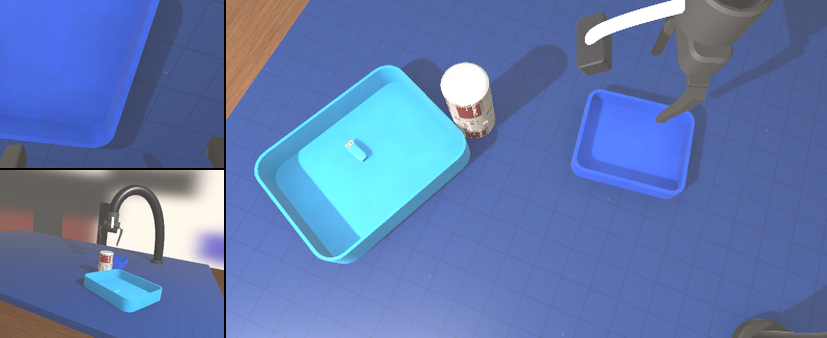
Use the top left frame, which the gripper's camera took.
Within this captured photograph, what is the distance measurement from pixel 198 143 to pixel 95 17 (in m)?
0.191

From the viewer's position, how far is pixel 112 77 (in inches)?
9.28

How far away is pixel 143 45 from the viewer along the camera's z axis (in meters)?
0.193

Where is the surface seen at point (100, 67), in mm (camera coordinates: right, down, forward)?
(-10, -15, 229)

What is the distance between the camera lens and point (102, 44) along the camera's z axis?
0.218 m

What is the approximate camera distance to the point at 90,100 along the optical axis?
0.811 ft

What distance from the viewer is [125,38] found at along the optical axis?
0.711 ft

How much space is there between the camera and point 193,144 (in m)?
0.298

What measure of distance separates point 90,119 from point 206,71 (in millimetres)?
122

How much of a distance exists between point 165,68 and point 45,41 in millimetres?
112

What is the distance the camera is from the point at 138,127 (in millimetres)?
275

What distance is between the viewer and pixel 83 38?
0.213 metres

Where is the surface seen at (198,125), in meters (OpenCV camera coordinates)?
(0.094, 0.046, 0.283)

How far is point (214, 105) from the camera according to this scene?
0.883 ft

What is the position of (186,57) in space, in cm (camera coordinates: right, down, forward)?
(6.8, -2.4, 23.6)

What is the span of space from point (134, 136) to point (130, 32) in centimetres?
12.1
